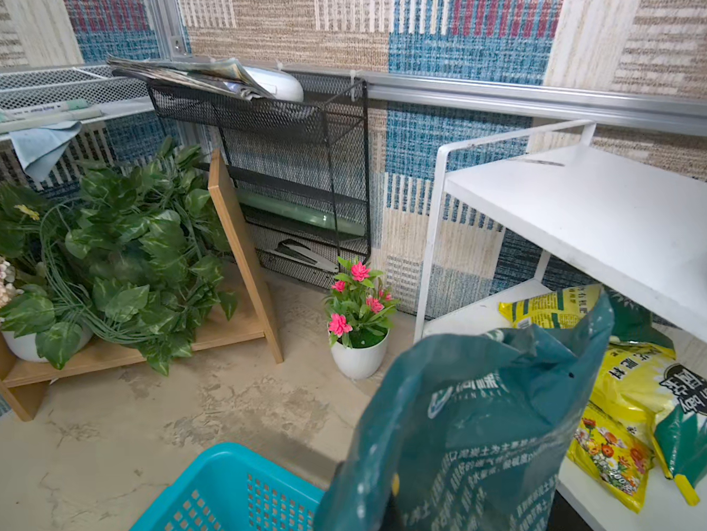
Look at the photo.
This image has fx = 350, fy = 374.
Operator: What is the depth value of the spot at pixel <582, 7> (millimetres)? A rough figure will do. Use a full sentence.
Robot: The camera sees the spot at pixel <582, 7> at a depth of 413 mm.
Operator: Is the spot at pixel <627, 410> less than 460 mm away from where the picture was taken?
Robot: Yes
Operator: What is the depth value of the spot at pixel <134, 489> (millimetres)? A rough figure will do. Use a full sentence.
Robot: The camera depth at the spot at pixel <134, 489> is 444 mm.
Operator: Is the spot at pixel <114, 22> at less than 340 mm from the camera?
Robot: No
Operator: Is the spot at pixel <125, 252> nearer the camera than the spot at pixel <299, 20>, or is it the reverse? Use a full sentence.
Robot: Checking the spot at pixel <125, 252> against the spot at pixel <299, 20>, the one with less depth is the spot at pixel <125, 252>.
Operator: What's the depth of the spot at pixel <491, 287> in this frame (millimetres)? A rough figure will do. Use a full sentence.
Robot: The image puts the spot at pixel <491, 287> at a depth of 639 mm.
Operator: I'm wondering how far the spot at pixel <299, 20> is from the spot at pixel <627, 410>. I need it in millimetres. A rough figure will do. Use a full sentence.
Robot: The estimated distance from the spot at pixel <299, 20> to the spot at pixel <627, 410> is 628 mm.
